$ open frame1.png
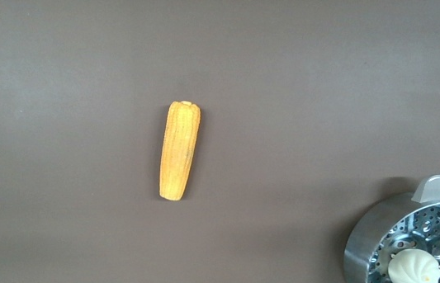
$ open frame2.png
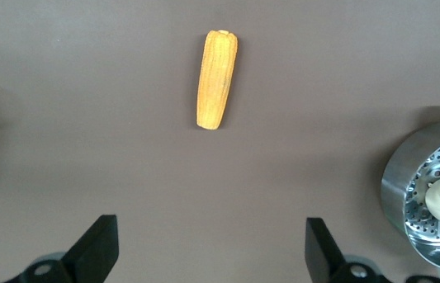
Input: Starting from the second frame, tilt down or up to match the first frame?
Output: Up
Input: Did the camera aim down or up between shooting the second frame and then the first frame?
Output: Up
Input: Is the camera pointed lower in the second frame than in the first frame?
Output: Yes
